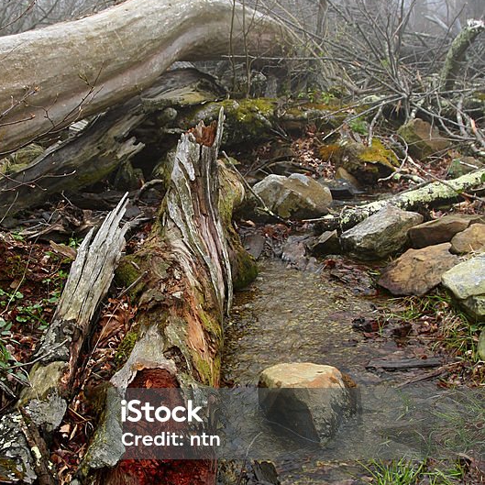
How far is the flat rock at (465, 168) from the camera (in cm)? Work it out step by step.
Edges: (447, 178), (484, 165)
Actual size ~ 39.9 cm
Apparent size = sqrt((484 - 447)**2 + (178 - 165)**2) = 39 px
Focal length ~ 590 px
Distance from the camera = focal length * actual size / apparent size = 590 * 39.9 / 39 = 603.6 cm
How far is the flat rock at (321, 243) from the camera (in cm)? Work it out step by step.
Edges: (306, 246), (341, 246)
Actual size ~ 28.4 cm
Apparent size = 341 - 306 = 35 px
Distance from the camera = focal length * actual size / apparent size = 590 * 28.4 / 35 = 478.7 cm
